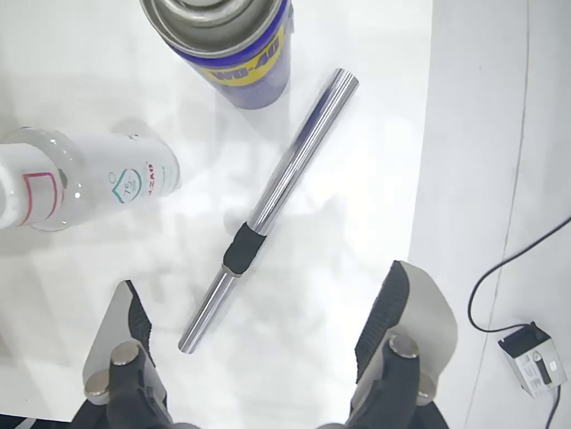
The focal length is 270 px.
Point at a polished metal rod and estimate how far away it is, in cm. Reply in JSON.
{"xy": [300, 146], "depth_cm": 16.2}
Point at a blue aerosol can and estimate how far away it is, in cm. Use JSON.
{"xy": [233, 36], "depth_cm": 7.4}
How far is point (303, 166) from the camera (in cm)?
16.7
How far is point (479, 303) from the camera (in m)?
0.815
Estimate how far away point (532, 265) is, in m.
0.760
